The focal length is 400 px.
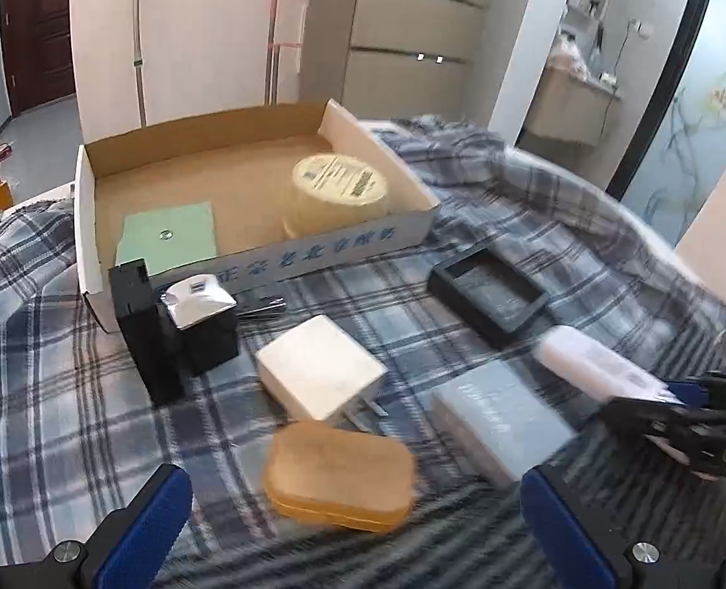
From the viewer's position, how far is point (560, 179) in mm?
361

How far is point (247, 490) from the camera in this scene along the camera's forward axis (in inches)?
6.02

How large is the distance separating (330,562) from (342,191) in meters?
0.21

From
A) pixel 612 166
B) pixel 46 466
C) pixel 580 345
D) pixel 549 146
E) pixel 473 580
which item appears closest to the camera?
pixel 473 580

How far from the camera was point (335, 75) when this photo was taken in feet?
4.09

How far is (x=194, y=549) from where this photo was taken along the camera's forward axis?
127mm

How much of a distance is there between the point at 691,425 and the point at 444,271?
0.579ft

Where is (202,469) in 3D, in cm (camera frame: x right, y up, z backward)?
(-7.3, -7.7, -15.6)

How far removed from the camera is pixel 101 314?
184mm

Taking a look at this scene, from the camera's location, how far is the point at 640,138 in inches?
75.30

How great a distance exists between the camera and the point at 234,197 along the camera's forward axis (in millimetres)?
299

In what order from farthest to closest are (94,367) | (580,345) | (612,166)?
(612,166)
(580,345)
(94,367)

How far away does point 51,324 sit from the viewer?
0.19 meters

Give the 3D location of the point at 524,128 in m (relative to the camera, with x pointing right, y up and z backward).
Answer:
(0.820, 0.881, -1.809)

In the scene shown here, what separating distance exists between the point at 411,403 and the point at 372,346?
42 mm

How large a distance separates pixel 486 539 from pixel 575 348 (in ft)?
0.44

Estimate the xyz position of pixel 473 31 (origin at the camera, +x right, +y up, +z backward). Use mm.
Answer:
(404, 994, -1197)

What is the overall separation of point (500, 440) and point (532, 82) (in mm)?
1905

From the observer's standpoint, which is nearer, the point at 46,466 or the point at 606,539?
the point at 606,539

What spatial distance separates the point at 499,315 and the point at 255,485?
0.17 metres

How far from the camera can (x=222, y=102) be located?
1.45 metres

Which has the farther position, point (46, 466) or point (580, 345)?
point (580, 345)
